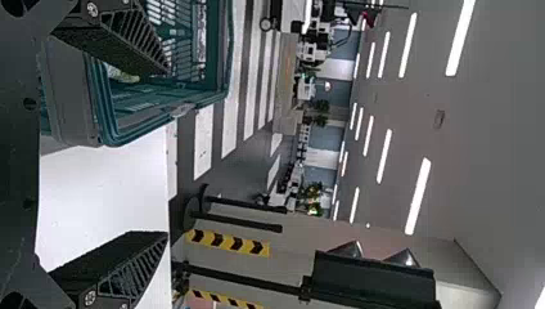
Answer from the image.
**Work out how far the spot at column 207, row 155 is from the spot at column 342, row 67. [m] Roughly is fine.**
about 11.2 meters

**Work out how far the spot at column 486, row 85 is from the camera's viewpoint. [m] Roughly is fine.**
about 2.8 meters

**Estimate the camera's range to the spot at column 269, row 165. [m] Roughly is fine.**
about 7.1 meters

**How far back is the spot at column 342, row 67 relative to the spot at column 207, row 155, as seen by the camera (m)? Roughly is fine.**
about 9.7 meters

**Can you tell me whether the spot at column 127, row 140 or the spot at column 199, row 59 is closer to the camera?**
the spot at column 127, row 140

